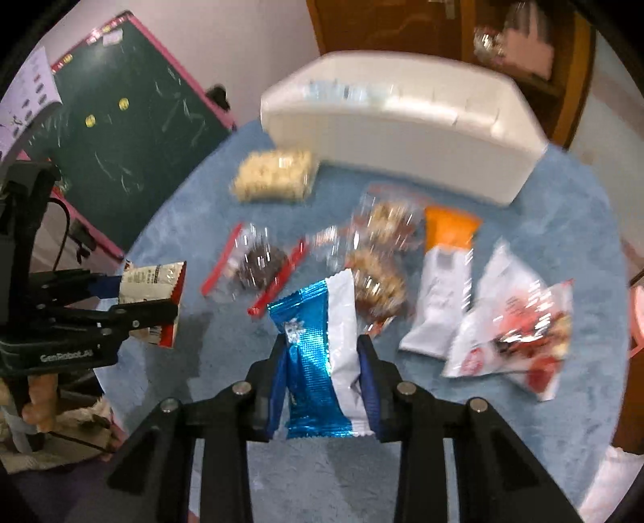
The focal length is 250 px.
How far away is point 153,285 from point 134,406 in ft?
0.508

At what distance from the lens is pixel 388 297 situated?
0.174 meters

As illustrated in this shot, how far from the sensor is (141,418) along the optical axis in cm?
17.5

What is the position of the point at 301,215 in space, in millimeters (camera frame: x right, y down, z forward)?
(-22, -64, 247)

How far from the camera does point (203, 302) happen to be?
22.3cm

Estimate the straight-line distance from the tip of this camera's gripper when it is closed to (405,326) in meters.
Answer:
0.078

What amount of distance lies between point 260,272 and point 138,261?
0.222 m

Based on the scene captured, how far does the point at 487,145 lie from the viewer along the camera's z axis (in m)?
0.158

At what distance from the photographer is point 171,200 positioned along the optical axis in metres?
0.325

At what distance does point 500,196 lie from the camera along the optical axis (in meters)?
0.201

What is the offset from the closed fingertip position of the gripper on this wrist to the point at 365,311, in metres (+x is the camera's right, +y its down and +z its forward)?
(0.031, -0.011, 0.054)

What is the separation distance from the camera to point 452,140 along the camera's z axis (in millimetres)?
175

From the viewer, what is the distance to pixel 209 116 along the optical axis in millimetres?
564

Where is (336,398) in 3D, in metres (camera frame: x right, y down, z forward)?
(0.006, 0.053, 0.098)

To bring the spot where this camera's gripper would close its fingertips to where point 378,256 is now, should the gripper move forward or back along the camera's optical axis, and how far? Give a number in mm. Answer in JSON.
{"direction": "forward", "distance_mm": 55}

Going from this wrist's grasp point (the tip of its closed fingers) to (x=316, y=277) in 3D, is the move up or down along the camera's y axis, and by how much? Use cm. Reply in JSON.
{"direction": "up", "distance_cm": 3.6}

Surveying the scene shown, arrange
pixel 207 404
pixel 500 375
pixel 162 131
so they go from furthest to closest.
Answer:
pixel 162 131, pixel 500 375, pixel 207 404

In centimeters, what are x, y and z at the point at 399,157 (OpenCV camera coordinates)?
(8.0, -12.5, 22.7)

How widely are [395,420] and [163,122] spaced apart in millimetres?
779

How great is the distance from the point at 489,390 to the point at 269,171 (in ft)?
0.973

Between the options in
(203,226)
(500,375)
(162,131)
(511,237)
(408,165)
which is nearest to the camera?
(500,375)

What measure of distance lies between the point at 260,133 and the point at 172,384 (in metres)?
0.385

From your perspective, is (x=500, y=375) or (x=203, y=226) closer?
(x=500, y=375)

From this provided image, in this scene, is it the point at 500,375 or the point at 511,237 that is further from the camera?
the point at 511,237

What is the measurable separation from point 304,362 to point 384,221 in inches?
5.17

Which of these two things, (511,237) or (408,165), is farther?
(408,165)

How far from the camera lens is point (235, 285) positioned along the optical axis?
223 mm
